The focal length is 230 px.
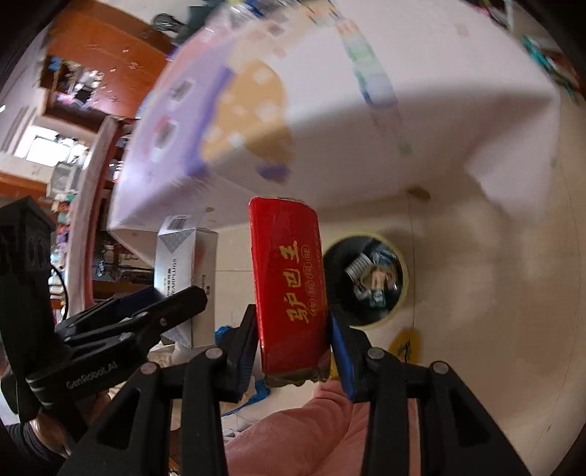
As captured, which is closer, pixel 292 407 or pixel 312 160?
pixel 312 160

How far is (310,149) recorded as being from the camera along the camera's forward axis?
15.9cm

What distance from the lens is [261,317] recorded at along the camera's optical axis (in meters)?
0.095

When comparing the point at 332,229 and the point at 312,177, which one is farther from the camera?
the point at 332,229

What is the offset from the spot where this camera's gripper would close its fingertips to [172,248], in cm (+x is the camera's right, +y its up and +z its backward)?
(-9.5, 4.0, -2.5)

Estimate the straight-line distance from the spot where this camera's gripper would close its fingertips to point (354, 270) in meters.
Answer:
0.553

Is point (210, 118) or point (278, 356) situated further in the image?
point (210, 118)

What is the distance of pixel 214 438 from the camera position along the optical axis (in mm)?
43

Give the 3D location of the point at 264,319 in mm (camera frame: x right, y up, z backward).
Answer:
(-13, -29, -95)

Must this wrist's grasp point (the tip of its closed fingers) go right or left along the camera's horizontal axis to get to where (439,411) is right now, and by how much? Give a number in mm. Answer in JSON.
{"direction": "right", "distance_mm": 45}

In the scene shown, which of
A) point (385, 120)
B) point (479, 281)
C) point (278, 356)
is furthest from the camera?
point (479, 281)

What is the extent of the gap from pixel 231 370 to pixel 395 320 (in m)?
0.697

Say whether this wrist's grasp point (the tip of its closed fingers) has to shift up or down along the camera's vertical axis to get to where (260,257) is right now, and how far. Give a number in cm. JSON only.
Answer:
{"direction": "up", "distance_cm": 3.4}

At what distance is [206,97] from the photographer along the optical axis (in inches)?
7.79

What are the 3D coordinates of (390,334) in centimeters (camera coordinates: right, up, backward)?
(31.4, -26.8, -65.0)

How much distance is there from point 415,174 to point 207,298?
8.63 inches

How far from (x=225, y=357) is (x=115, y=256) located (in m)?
1.535

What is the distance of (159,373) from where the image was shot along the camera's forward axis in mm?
65

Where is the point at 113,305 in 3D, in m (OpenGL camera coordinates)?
(-0.149, -0.043, -0.137)

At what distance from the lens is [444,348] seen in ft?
1.807

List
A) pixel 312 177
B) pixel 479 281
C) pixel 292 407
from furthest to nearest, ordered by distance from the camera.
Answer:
pixel 292 407, pixel 479 281, pixel 312 177

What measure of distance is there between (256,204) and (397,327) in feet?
2.277

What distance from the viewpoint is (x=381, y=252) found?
25.63 inches

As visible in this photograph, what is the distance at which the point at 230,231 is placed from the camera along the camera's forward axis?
1.054 metres

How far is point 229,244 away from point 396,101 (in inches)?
40.01

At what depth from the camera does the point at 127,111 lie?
6.177 ft

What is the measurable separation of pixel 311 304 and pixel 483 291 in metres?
0.722
